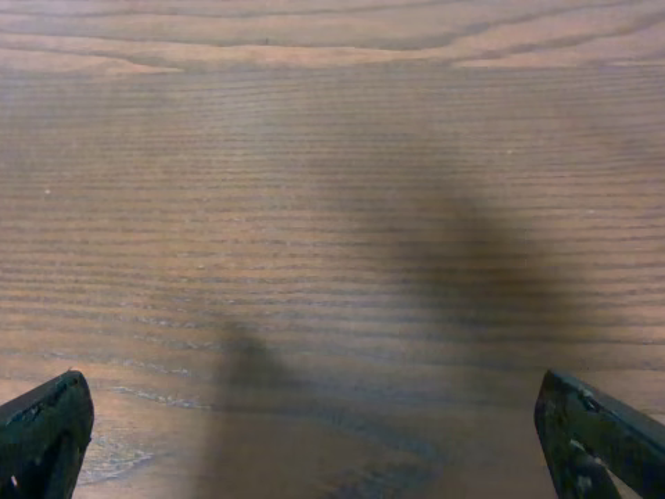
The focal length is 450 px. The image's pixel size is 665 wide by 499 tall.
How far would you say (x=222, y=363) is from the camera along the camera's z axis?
153 mm

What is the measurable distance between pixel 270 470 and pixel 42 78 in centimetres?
23.0

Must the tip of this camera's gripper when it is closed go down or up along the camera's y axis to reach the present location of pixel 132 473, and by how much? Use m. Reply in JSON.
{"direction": "down", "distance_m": 0.035}

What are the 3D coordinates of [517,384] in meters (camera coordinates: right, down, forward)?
(0.060, 0.044, 0.149)

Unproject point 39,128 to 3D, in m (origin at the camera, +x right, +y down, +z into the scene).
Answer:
(-0.144, -0.060, 0.211)

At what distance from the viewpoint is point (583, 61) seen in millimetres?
227

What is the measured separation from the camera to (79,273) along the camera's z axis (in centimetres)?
17.1

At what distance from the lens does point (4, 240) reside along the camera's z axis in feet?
0.586

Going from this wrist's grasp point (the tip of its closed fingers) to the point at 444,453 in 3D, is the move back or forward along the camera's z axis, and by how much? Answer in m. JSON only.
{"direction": "forward", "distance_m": 0.044}

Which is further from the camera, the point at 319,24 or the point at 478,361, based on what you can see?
the point at 319,24

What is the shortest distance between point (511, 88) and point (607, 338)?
0.406 ft

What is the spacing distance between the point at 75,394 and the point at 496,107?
202 millimetres

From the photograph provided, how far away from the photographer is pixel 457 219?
0.595ft

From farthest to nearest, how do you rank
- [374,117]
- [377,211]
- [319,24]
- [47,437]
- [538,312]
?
[319,24] > [374,117] > [377,211] > [538,312] > [47,437]

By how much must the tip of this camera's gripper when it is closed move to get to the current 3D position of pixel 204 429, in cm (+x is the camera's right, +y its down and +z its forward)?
(-3.5, 2.3, 4.8)

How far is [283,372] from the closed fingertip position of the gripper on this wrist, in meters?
0.058

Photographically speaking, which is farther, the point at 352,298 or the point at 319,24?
the point at 319,24

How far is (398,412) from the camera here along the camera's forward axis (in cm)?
14.5

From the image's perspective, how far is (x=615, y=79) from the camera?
220 millimetres

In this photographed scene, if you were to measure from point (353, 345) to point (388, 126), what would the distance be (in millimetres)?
104

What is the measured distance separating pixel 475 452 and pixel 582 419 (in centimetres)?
6.4

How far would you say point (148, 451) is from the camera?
0.139 metres

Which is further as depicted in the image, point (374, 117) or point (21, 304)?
point (374, 117)

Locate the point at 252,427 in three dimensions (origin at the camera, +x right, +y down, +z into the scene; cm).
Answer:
(-2.6, 5.7, 14.3)

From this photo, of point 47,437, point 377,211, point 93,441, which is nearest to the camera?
point 47,437

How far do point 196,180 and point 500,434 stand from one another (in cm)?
15.0

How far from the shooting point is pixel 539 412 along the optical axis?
9.9 centimetres
